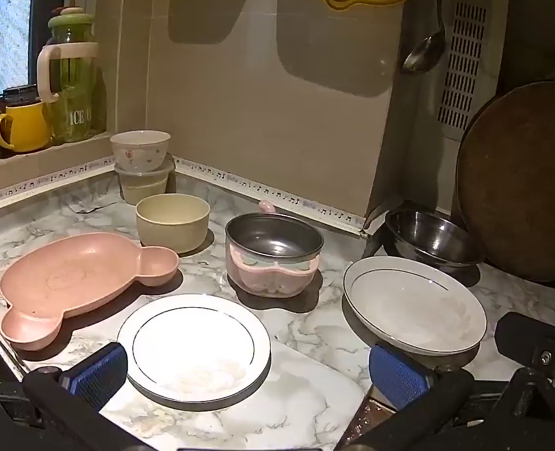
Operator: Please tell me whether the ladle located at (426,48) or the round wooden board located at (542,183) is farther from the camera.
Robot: the round wooden board
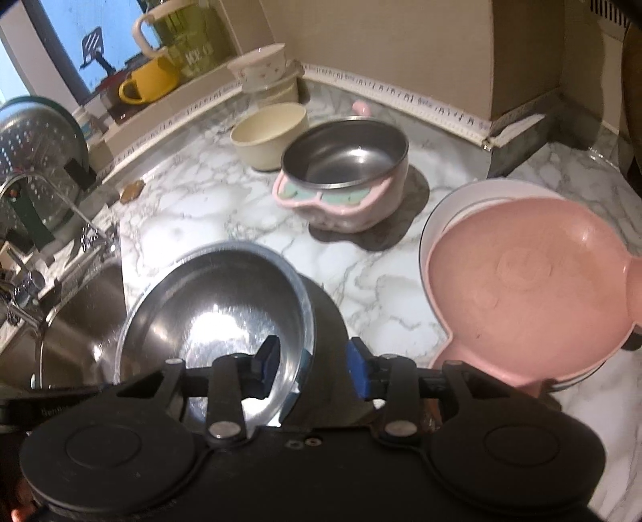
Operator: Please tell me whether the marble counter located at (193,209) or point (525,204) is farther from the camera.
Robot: the marble counter located at (193,209)
